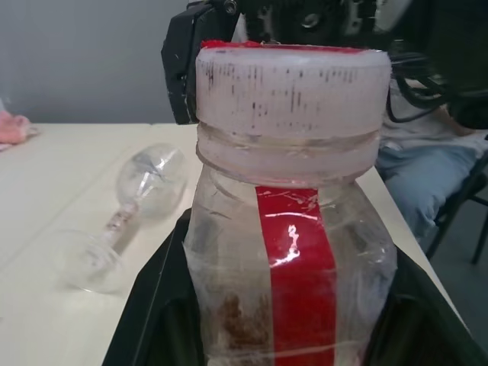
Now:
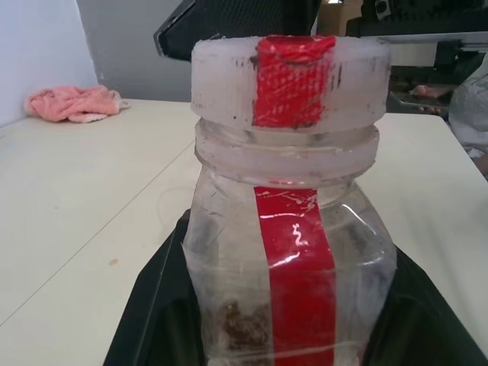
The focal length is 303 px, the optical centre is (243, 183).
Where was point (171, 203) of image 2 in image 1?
[75, 241]
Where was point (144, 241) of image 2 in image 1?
[40, 289]
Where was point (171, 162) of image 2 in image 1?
[80, 193]
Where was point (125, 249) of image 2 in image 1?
[16, 303]
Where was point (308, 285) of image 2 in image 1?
on the gripper
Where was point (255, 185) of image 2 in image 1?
moved
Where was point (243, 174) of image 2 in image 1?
moved
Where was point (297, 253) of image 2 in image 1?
moved
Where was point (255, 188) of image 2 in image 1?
moved
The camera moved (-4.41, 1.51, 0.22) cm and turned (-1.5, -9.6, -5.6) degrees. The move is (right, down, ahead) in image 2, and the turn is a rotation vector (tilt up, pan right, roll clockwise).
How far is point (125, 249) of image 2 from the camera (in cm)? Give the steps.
Same point in image 1: (16, 303)
Lens distortion: too large to triangulate
Depth: about 27.4 cm
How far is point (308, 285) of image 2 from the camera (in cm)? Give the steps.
Same point in image 1: it moves with the camera, so can't triangulate
Depth: about 5.7 cm
